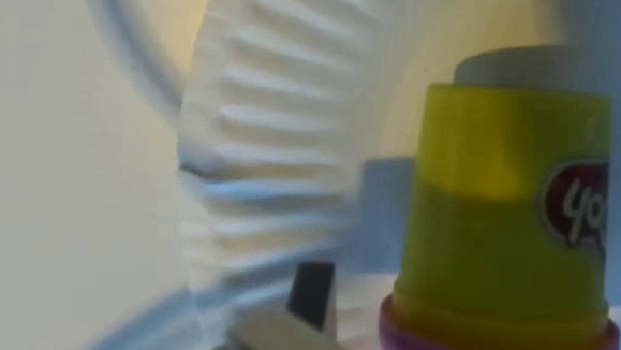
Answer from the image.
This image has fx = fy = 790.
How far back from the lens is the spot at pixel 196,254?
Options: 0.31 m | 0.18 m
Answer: 0.18 m
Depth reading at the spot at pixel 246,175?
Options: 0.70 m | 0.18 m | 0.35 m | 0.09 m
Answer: 0.18 m
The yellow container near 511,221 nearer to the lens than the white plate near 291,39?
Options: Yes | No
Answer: Yes
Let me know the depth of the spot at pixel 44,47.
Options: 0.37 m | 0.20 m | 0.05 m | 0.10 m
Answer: 0.20 m
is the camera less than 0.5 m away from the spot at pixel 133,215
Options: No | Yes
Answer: Yes
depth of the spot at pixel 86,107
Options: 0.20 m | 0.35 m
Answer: 0.20 m
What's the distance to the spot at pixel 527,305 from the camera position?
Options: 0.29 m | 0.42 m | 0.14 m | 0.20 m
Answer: 0.14 m
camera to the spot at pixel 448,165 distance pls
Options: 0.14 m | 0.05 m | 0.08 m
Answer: 0.14 m
